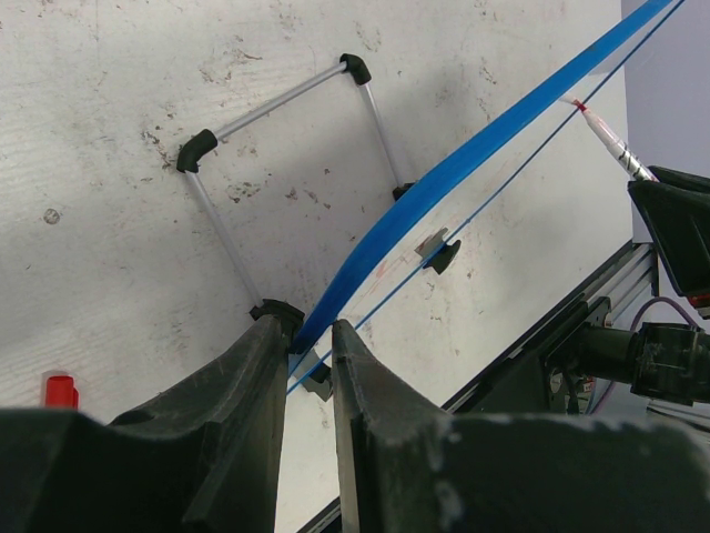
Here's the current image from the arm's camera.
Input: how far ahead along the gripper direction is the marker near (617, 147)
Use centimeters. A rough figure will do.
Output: 18 cm
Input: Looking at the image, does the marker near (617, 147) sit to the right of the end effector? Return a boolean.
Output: True
